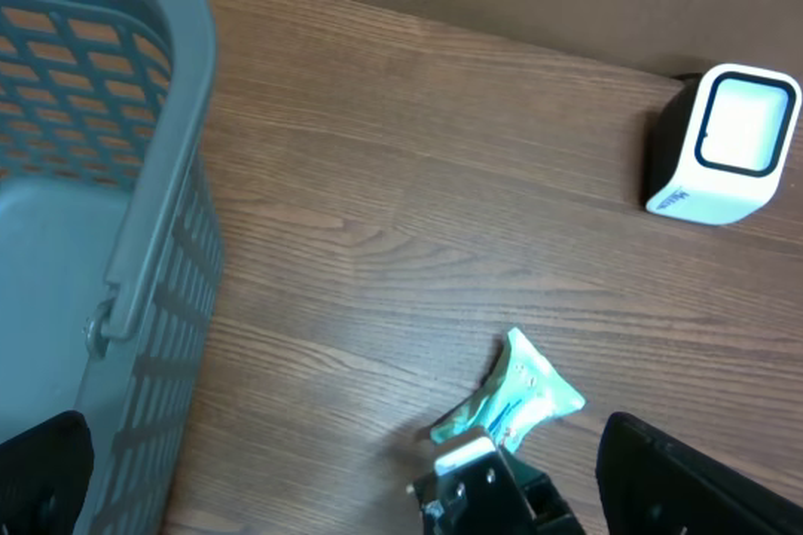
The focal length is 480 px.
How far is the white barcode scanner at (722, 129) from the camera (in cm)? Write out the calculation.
True span ≈ 14.1 cm
Opposite edges: (700, 221), (739, 66)
Apparent span = √((739 - 700)² + (221 - 66)²) = 160 px
Distance = focal length · true span / apparent span = 480 · 14.1 / 160 = 42.3 cm
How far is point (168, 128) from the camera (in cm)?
18.6
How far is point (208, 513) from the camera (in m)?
0.410
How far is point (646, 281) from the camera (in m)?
0.467
